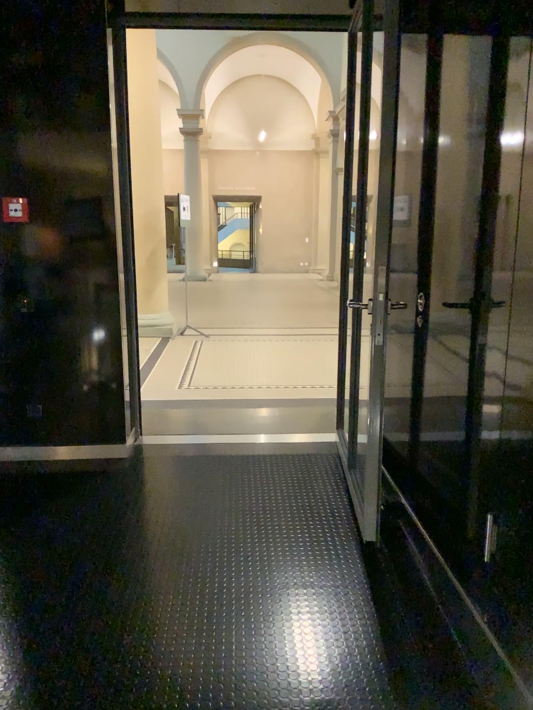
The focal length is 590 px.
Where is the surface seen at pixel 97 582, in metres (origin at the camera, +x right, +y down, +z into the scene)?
(-0.69, 0.97, 2.42)

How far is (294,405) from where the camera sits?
4.62 m

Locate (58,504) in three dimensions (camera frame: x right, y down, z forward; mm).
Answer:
(-1059, 806, 3016)

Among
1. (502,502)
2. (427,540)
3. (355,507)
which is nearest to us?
(502,502)

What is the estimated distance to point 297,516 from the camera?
295 cm

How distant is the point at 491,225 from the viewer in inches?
91.7

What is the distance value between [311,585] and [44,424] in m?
2.01

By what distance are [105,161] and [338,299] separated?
1.50 meters

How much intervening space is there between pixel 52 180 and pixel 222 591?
2334 mm

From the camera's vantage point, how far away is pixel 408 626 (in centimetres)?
218

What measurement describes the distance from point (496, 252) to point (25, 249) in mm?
2484

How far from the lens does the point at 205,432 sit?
4074 mm

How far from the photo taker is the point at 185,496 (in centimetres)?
315

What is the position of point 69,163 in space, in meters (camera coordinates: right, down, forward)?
(-1.08, -1.02, 3.26)

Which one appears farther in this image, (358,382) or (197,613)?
(358,382)

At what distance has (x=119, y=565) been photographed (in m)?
2.54

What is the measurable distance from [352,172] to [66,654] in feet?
7.88

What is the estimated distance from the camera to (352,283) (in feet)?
9.94

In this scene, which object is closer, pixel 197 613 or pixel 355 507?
pixel 197 613

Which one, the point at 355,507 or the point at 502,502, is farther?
the point at 355,507

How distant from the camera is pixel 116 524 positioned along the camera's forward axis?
2.86m

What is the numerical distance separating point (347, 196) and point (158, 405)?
2406mm

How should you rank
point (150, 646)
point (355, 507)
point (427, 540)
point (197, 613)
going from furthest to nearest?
point (355, 507) > point (427, 540) > point (197, 613) > point (150, 646)
